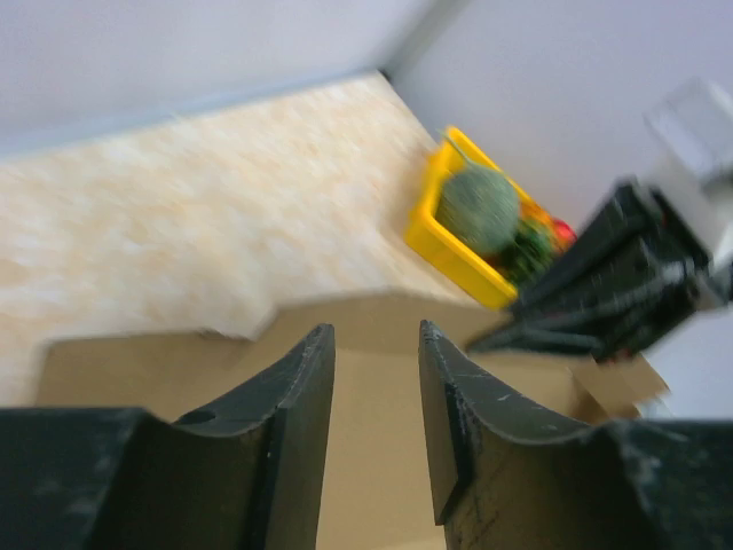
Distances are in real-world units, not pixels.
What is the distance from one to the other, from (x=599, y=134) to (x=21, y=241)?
0.765m

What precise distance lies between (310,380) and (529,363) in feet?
0.917

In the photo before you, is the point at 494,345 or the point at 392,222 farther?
the point at 392,222

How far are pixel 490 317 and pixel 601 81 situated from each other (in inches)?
23.64

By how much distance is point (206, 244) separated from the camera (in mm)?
417

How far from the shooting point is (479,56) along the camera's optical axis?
2.460ft

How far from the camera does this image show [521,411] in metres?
0.076

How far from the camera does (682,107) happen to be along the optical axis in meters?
0.182

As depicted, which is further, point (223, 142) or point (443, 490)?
point (223, 142)

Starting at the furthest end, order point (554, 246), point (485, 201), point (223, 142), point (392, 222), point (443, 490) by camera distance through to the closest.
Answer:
point (554, 246), point (392, 222), point (485, 201), point (223, 142), point (443, 490)

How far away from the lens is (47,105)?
1.158 ft

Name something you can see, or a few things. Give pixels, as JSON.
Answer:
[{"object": "paper box", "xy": [138, 361]}]

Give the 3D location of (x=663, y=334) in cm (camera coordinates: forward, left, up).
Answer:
(24.0, -15.8, -3.2)

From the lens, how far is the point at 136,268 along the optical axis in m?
0.367

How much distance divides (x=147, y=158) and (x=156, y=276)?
12.2cm

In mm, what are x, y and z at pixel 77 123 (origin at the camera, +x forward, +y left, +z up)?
(387, 258, 134)

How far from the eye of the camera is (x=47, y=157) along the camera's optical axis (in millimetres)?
362

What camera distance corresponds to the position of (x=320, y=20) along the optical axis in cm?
52.2
